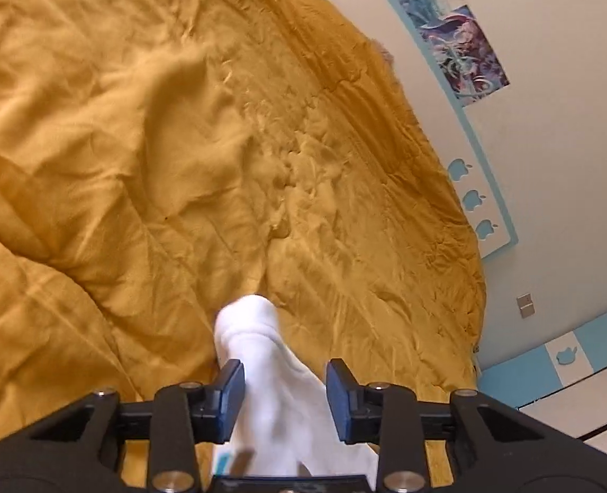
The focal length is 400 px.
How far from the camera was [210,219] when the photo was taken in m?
0.251

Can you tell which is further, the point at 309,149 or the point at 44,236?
the point at 309,149

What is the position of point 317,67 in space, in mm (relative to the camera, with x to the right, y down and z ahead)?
(44, -530, 1088)

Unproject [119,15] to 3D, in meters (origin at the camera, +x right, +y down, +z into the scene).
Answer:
(-0.146, -0.191, 0.257)

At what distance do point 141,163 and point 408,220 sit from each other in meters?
1.256

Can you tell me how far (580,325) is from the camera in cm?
214.2

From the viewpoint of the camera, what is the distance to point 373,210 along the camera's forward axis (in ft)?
3.005

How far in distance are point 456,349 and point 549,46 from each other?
4.598 ft

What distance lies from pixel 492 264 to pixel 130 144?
2.145 meters

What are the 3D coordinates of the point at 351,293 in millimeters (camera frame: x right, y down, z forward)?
(53, 52, 433)

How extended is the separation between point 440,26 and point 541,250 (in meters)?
1.302

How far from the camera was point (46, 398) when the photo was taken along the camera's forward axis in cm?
11.0

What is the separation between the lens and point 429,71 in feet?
5.183

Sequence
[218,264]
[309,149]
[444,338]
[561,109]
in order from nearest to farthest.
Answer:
[218,264], [309,149], [444,338], [561,109]

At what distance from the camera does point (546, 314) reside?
2.139 metres

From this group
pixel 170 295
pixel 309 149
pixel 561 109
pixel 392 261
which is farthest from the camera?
pixel 561 109

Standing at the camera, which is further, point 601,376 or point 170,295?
point 601,376

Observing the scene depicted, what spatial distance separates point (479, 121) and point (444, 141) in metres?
0.197

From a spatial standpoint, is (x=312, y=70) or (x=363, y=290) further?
(x=312, y=70)

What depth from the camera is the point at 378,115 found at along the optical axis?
4.210ft

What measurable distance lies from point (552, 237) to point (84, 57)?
2.260 m

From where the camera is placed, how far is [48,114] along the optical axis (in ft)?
0.498

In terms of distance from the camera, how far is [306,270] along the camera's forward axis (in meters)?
0.353
